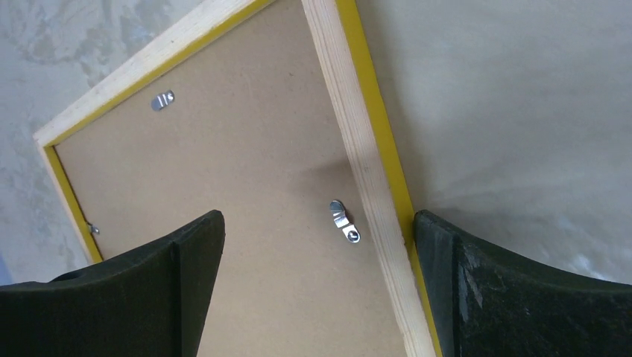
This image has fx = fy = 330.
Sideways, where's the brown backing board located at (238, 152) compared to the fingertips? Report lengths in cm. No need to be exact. Should be 5 centimeters to the left.
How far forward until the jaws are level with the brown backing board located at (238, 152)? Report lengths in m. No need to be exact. The brown backing board located at (238, 152) is 0.05 meters ahead.
